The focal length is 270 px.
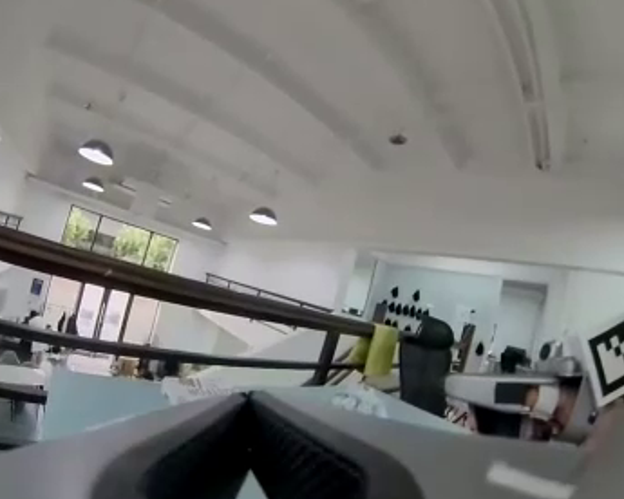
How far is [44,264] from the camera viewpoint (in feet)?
1.376

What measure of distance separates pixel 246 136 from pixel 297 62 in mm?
1606

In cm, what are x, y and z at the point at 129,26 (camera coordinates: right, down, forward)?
(-187.9, -262.8, 213.9)

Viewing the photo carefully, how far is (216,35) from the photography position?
242.8 cm

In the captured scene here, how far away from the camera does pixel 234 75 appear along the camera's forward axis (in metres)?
2.975

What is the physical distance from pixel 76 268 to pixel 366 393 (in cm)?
84.8

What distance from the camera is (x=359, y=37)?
2378 millimetres

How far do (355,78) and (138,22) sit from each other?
8.287 ft

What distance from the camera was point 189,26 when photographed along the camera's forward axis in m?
2.281

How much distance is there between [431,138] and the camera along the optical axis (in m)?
3.549

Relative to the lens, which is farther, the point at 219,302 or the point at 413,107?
the point at 413,107

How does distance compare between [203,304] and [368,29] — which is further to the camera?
[368,29]

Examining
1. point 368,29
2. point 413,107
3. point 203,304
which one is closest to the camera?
point 203,304

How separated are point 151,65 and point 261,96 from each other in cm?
152.1

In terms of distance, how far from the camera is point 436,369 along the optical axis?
60.57 inches

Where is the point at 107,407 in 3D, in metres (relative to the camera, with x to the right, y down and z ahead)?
(-0.352, 0.293, 0.354)

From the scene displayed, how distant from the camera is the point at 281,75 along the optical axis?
2.950 metres

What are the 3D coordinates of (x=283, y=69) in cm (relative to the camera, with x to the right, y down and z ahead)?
(-24.2, -209.1, 287.2)

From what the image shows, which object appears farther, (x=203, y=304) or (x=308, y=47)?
(x=308, y=47)

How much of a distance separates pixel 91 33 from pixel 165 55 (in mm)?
1008

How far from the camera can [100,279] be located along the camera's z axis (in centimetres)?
52.1

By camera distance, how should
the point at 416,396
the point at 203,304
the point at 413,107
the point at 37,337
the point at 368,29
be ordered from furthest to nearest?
1. the point at 413,107
2. the point at 368,29
3. the point at 416,396
4. the point at 203,304
5. the point at 37,337

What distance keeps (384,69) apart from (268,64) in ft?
4.188
